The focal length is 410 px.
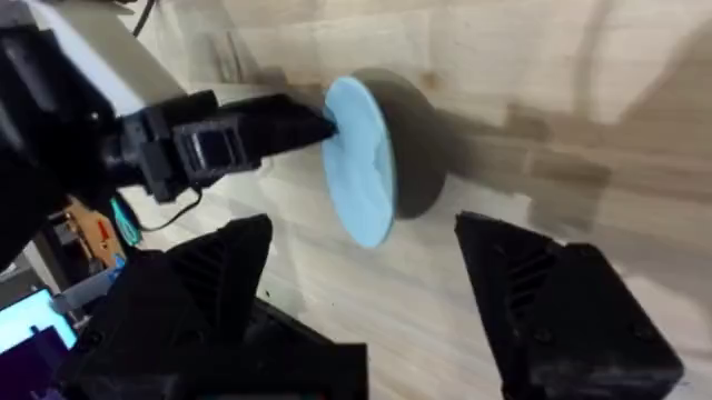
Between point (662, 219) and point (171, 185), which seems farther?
point (171, 185)

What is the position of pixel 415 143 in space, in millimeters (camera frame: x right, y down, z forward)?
(36, -33, 269)

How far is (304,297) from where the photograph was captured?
0.465 meters

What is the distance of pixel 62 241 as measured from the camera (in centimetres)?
204.4

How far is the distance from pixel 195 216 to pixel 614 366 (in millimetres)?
568

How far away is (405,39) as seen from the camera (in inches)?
9.58

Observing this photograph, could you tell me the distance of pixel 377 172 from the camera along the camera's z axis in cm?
25.7

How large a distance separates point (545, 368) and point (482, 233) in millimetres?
71

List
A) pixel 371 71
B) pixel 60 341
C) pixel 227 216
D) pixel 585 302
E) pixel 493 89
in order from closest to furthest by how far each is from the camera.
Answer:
pixel 585 302 → pixel 493 89 → pixel 371 71 → pixel 227 216 → pixel 60 341

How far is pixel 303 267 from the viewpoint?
0.437 metres

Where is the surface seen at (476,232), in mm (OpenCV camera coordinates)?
(51, 17, 178)

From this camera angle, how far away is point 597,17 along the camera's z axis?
0.580 ft

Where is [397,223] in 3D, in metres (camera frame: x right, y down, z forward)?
(0.028, 0.023, 0.313)

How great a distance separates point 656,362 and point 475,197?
153 millimetres

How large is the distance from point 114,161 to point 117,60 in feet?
0.245

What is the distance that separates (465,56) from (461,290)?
0.539 feet

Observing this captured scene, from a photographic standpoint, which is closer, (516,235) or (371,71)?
(516,235)

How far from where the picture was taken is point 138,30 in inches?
17.88

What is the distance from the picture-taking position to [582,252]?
15.3 cm

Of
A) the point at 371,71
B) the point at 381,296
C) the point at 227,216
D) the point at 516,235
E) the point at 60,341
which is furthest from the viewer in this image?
the point at 60,341

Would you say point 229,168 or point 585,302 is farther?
point 229,168

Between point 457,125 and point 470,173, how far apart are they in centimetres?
3.1

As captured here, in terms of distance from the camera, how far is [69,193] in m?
0.338
